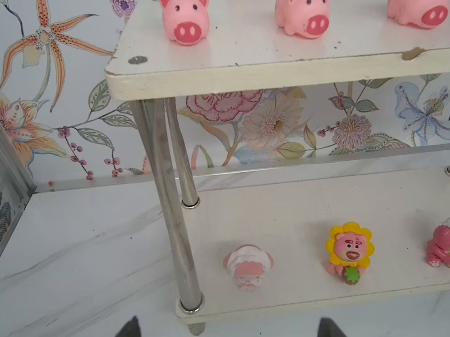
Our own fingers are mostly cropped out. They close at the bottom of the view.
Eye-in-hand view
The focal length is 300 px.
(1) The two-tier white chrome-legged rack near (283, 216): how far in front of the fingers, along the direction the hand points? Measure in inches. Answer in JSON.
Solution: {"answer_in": 12.4}
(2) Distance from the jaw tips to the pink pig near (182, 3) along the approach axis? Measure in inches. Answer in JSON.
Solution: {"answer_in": 5.9}
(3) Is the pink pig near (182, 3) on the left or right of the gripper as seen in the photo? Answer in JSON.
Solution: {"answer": "left"}
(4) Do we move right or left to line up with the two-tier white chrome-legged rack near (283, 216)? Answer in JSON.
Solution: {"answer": "right"}
